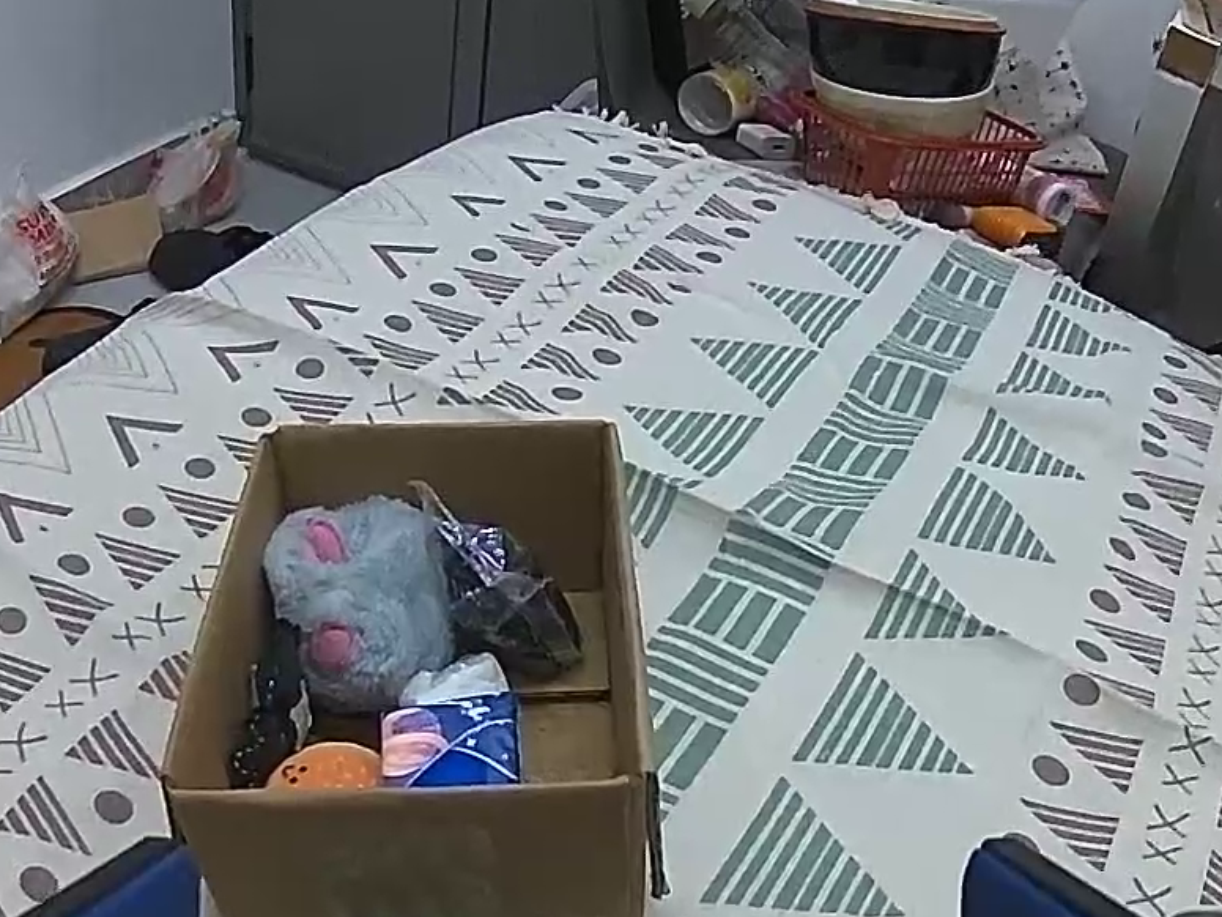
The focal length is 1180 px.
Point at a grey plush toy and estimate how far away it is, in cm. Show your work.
Pixel: (356, 574)
Edge pixels: (286, 623), (444, 586)
Size in the image = √((444 - 286)² + (623 - 586)²) = 162 px
Actual size ≈ 6.5 cm
Depth = focal length · actual size / size in the image = 1180 · 6.5 / 162 = 47.3 cm
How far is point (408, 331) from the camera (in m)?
0.704
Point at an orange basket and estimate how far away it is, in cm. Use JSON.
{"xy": [846, 153], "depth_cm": 87.3}
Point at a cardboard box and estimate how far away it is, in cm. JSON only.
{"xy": [548, 857], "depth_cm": 36.3}
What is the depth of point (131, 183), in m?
1.638
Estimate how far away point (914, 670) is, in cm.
52.1
